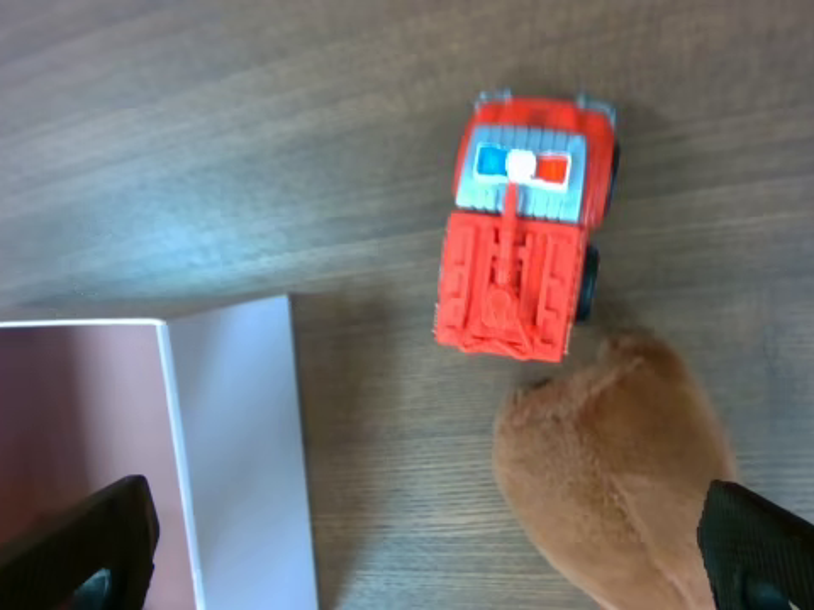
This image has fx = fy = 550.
Within the frame, could more equal-width items be lined up side by side to the right of the red toy than to its left?
[a] yes
[b] no
b

Which side of the plush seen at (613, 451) do I put my fingers on to slide it farther from the gripper, left or right, in the camera view?
[a] right
[b] left
b

In the camera image, if the gripper moves a little to the right, is it moving toward or away from the plush?
[a] away from
[b] toward
b

